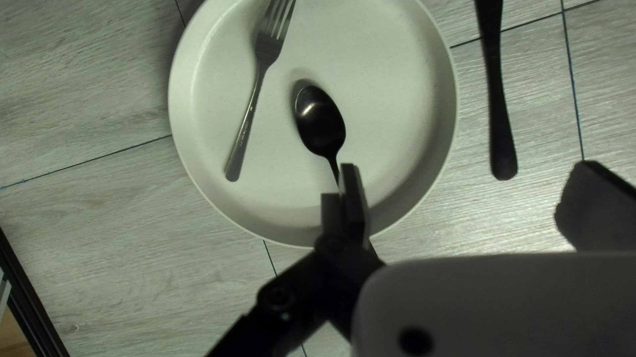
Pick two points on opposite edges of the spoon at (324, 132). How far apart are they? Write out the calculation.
Real size ≈ 4.1 cm
Endpoints: (302, 142), (344, 125)
Size in the image = √((344 - 302)² + (142 - 125)²) = 45 px
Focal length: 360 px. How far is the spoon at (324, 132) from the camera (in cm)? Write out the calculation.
Depth = focal length × real size / size in the image = 360 × 4.1 / 45 = 32.8 cm
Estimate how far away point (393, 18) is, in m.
0.300
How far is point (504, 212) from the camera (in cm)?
33.5
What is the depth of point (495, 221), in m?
0.339
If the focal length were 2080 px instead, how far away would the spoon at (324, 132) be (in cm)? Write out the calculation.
Depth = focal length × real size / size in the image = 2080 × 4.1 / 45 = 189.5 cm
